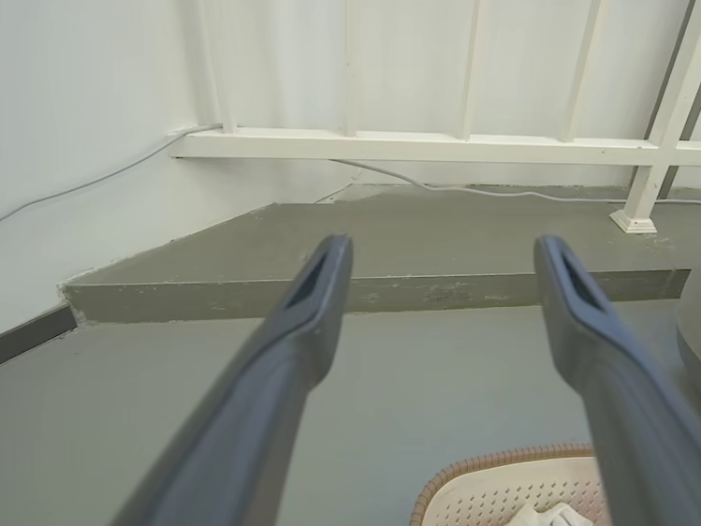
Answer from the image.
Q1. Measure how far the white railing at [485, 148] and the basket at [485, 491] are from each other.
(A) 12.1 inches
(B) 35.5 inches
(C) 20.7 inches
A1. (C)

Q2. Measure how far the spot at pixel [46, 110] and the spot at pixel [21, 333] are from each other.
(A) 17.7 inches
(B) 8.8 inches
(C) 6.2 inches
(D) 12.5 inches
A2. (D)

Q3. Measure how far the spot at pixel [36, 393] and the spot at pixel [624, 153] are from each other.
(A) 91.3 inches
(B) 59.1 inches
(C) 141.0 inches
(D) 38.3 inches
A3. (D)

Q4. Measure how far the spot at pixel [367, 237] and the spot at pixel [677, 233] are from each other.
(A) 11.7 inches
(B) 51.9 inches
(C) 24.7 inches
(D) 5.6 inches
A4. (C)

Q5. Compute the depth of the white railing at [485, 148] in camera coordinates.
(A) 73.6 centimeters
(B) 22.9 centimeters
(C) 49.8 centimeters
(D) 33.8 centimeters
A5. (A)

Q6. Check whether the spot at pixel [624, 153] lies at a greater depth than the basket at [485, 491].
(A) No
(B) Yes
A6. (B)

